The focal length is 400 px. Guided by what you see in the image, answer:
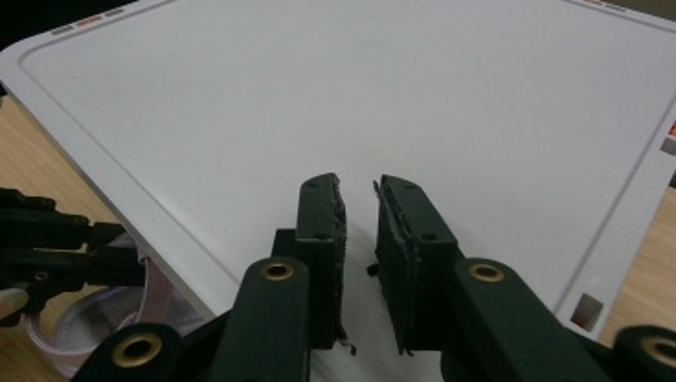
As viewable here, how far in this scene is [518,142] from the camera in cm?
13.8

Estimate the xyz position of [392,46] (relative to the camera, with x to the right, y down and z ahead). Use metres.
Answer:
(0.025, -0.067, 0.184)

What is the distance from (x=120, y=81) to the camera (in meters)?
0.160

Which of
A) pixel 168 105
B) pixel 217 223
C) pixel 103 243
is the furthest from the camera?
pixel 103 243

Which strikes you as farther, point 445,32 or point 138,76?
point 445,32

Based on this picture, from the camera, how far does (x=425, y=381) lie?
74mm

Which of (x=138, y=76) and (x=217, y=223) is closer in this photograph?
(x=217, y=223)

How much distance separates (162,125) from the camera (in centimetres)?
14.1

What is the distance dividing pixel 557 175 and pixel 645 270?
0.253 metres

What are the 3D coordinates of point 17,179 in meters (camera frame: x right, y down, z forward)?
(-0.289, -0.011, 0.346)

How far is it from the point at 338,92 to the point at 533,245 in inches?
3.64

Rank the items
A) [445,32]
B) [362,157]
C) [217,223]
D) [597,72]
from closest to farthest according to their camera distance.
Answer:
[217,223], [362,157], [597,72], [445,32]

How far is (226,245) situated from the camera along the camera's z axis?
93mm

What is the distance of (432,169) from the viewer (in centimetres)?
11.6

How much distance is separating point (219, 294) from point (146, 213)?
0.032 m

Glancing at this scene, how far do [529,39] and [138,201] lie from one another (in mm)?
186

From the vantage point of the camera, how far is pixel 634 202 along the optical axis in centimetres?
12.1

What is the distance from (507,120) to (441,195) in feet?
0.180

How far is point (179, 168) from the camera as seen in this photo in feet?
0.389

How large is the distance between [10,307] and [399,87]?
0.195 meters

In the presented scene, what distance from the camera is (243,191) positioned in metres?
0.105

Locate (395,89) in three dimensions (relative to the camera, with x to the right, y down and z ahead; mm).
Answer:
(23, -41, 161)

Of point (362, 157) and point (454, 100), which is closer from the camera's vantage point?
point (362, 157)
